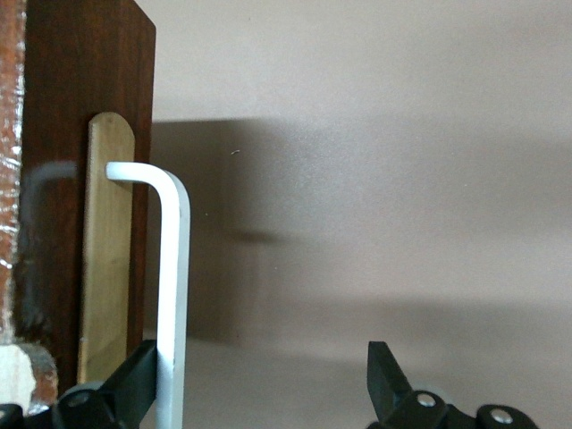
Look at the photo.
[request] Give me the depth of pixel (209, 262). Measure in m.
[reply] roughly 0.282 meters
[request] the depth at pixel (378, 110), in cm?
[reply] roughly 26.0 centimeters
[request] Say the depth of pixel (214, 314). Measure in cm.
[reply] roughly 28.1 centimeters
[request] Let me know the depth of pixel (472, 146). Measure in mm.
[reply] roughly 249 millimeters
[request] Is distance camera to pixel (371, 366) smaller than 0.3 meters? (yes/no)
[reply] yes
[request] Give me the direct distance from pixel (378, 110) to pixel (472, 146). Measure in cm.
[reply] roughly 7.2 centimeters
